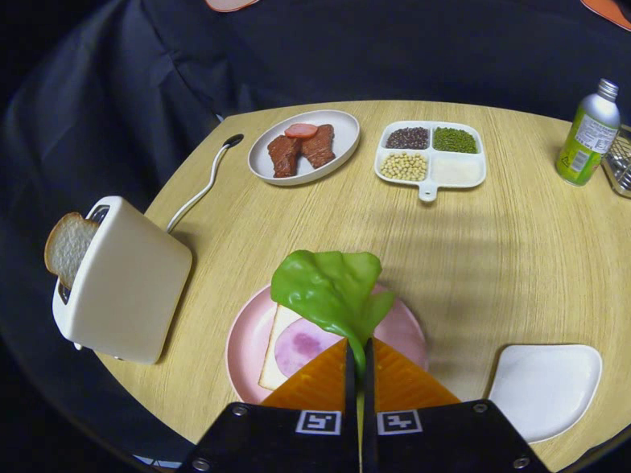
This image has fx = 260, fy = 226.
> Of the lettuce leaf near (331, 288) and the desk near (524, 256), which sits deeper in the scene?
The desk.
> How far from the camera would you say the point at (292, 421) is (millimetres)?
64 mm.
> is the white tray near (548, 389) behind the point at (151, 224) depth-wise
No.
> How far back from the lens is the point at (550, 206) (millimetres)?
244 mm.
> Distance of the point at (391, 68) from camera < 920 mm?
Yes.
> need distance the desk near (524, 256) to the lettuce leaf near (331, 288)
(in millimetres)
238 mm.
